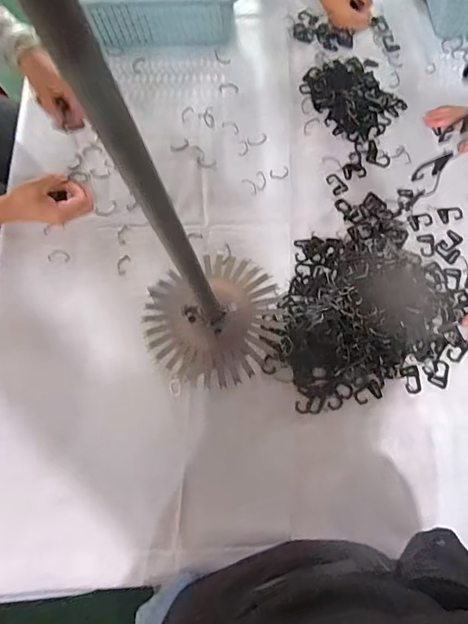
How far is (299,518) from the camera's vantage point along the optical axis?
0.630 metres

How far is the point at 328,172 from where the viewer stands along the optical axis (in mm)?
804

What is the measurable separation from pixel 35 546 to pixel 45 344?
11.28 inches

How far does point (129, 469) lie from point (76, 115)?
59.2cm

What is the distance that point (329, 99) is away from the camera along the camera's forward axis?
0.847 meters

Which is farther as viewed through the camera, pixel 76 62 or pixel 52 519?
pixel 52 519

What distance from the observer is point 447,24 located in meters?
0.868

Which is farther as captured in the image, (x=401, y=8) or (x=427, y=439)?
(x=401, y=8)

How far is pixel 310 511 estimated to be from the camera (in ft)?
2.073

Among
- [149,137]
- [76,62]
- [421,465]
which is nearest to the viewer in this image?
[76,62]

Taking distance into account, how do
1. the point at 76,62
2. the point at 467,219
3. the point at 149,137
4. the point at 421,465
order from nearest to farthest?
1. the point at 76,62
2. the point at 421,465
3. the point at 467,219
4. the point at 149,137

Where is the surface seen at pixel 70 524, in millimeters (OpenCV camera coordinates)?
(-227, 300, 667)

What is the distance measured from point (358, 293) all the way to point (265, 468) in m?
0.308

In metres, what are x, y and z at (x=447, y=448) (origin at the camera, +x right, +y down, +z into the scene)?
(0.321, 0.206, 0.648)

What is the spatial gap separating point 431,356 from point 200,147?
21.86 inches

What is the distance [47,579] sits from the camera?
661 millimetres

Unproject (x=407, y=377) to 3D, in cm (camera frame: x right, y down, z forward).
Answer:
(27.4, 10.3, 68.3)

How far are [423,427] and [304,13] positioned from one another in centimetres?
85.9

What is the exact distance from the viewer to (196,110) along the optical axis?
2.843ft

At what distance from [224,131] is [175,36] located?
0.236 m

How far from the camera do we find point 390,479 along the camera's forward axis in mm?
640

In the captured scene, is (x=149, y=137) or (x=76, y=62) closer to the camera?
(x=76, y=62)

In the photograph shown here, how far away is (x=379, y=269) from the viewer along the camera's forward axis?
0.733m
